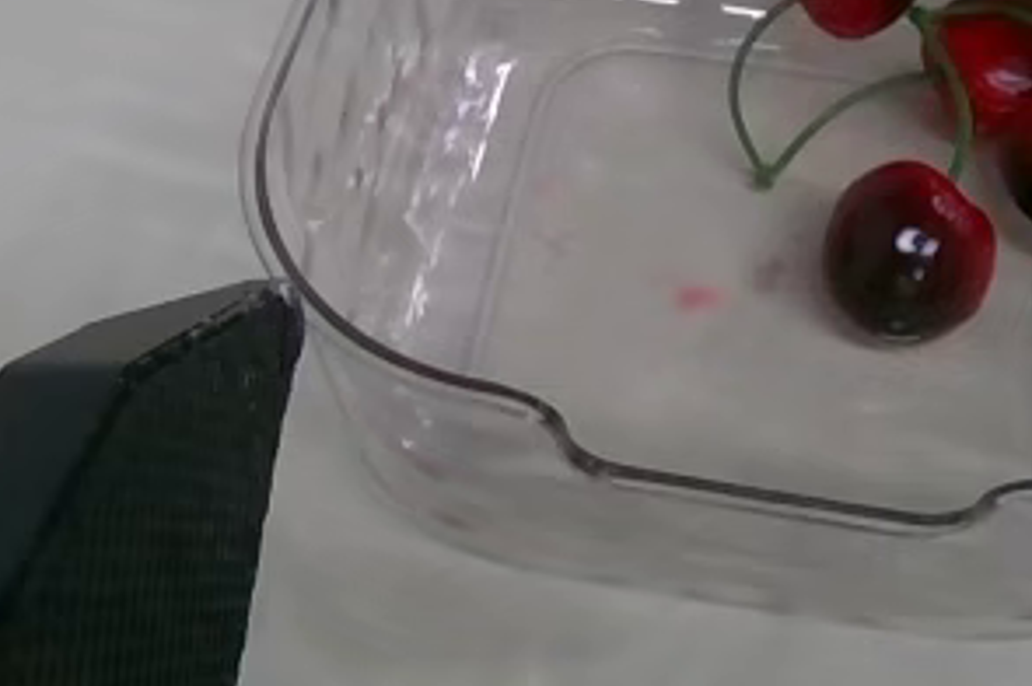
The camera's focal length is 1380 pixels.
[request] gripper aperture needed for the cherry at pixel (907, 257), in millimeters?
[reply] 31
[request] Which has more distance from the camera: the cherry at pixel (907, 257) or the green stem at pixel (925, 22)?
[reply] green stem
